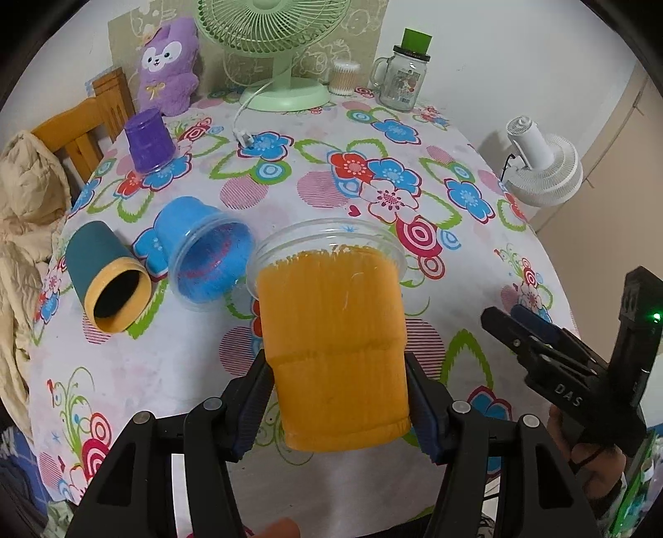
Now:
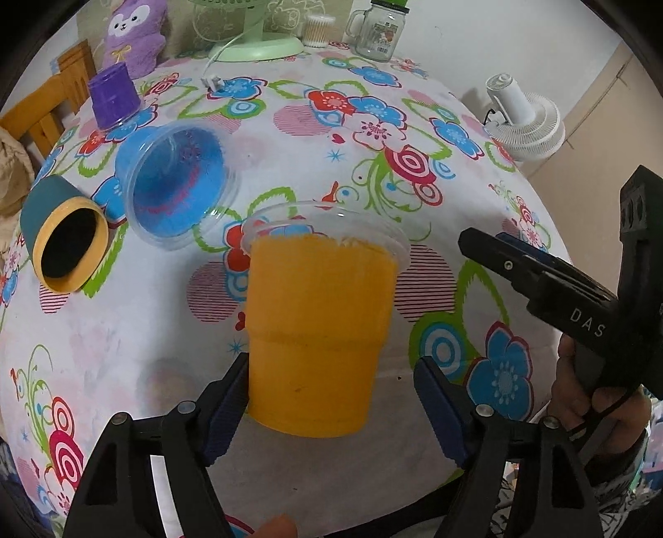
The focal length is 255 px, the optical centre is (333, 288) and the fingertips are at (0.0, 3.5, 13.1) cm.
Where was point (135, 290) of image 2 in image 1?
[174, 341]
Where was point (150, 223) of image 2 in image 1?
[189, 290]
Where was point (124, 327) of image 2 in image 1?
[165, 370]
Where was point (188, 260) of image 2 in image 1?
[221, 322]
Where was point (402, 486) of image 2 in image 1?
[381, 515]
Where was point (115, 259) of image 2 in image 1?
[157, 310]
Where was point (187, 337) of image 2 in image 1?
[218, 384]
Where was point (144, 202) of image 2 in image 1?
[183, 267]
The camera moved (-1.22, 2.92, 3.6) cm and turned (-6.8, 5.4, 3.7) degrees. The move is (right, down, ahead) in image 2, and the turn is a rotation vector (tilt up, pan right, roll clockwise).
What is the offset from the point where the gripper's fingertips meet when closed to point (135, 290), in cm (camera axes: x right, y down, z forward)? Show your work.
Same point in image 1: (174, 341)
Lens distortion: too large to triangulate
Depth by eye: about 12.6 cm
Right of the camera: about -12.6 cm
Down from the camera: about 0.1 cm
From the fingertips = (right, down, depth) - fingertips = (-12.6, 0.1, 12.6) - (0.0, 3.5, 13.1) = (-12.6, -3.4, -0.5) cm
Between the fingers? no
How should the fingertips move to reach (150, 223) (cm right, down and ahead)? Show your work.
Same point in image 1: (189, 290)
Lens distortion: too large to triangulate
Depth by eye: about 12.6 cm
Right of the camera: about -11.5 cm
Down from the camera: about -4.1 cm
From the fingertips = (right, down, depth) - fingertips = (-11.5, -4.1, 12.6) - (0.0, 3.5, 13.1) = (-11.5, -7.6, -0.5) cm
Between the fingers? no
